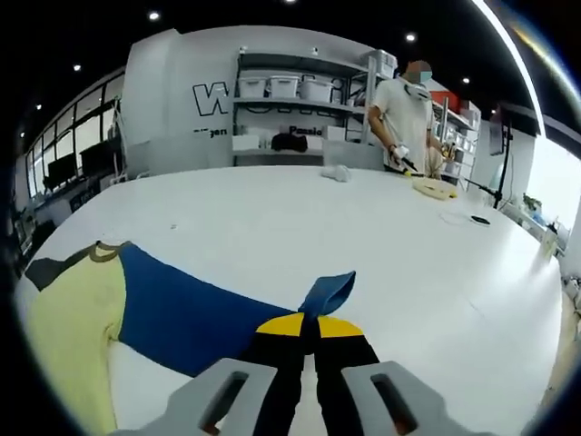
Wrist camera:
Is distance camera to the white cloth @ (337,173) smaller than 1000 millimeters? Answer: yes
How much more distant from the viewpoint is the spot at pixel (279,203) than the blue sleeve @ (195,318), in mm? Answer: 314 millimeters
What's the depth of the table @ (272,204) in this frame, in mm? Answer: 478 millimeters
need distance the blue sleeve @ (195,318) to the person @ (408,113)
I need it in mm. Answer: 1359 millimeters
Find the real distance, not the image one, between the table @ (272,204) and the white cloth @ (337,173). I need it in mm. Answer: 363 millimeters
